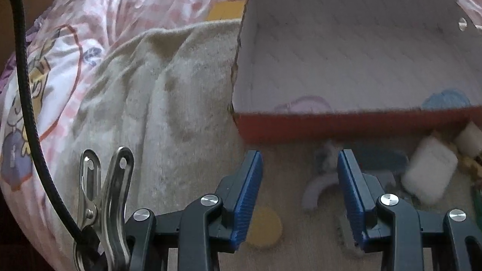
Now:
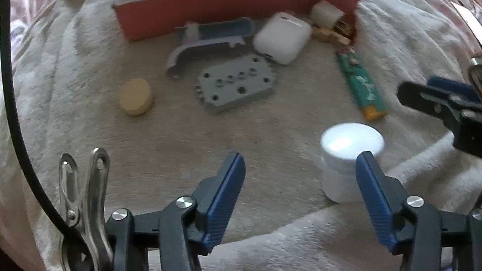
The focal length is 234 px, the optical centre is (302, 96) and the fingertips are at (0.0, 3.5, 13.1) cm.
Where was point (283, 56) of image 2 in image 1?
[431, 197]
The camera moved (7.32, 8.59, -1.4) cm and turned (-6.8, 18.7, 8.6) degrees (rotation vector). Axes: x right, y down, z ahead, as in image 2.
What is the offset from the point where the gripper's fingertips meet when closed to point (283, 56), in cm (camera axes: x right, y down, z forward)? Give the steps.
In image 1: (431, 197)
Lens distortion: too large to triangulate
Estimated depth ≈ 20.2 cm
Right of the camera = (x - centre x) × depth / focal length = (283 - 302) × 20.2 / 234 = -1.6 cm
Down from the camera = (y - centre y) × depth / focal length = (56 - 96) × 20.2 / 234 = -3.5 cm
From the fingertips = (right, down, depth) - fingertips = (-1.6, -3.5, 20.2) - (0.0, 3.5, 13.1) = (-1.6, -7.0, 7.1) cm
Between the fingers? no
